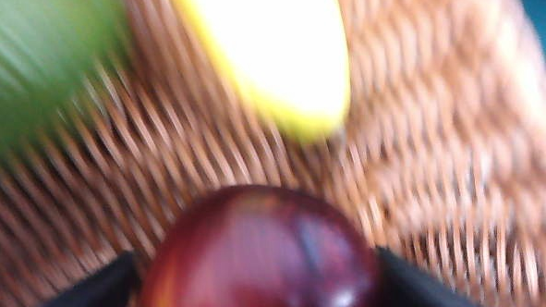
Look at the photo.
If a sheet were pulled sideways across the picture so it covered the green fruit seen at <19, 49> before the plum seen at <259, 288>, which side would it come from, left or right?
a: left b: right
a
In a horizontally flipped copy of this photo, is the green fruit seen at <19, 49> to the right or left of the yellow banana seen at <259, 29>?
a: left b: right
b
